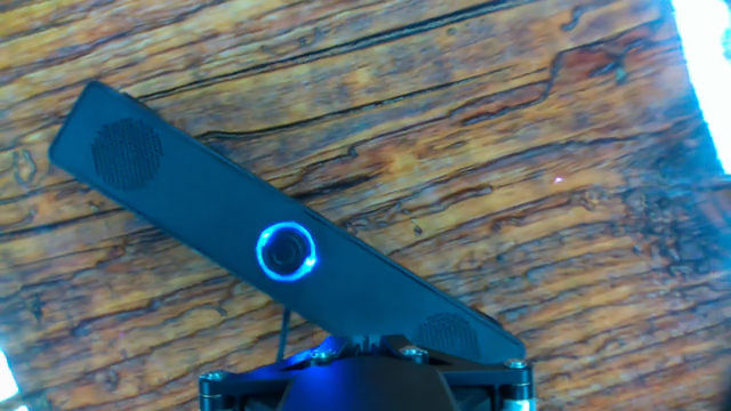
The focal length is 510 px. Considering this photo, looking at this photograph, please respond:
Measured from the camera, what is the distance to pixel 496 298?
0.370 meters

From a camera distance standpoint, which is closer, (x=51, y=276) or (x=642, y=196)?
(x=642, y=196)

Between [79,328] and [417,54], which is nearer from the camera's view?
[417,54]

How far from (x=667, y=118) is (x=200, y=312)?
0.358 m

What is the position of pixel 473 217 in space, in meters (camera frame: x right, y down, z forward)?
(0.073, 0.003, 0.366)

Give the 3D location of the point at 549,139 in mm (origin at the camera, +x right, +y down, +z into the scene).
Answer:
(125, -51, 359)

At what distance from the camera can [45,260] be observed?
0.386 metres

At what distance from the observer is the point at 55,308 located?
38.9 cm

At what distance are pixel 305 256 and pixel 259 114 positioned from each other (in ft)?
0.382

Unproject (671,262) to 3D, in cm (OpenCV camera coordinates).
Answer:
(21.0, 3.4, 36.2)

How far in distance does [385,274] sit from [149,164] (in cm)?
16.0

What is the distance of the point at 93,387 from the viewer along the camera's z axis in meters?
0.392

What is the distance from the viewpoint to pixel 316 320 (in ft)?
1.053

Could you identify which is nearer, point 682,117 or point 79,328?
point 682,117

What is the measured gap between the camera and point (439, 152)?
364 mm

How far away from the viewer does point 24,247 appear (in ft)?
1.267

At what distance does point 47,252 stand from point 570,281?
38.3cm

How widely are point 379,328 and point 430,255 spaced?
7.5cm

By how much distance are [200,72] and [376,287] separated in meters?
0.198

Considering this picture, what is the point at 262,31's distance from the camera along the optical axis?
36.4 centimetres

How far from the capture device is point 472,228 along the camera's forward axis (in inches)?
14.44
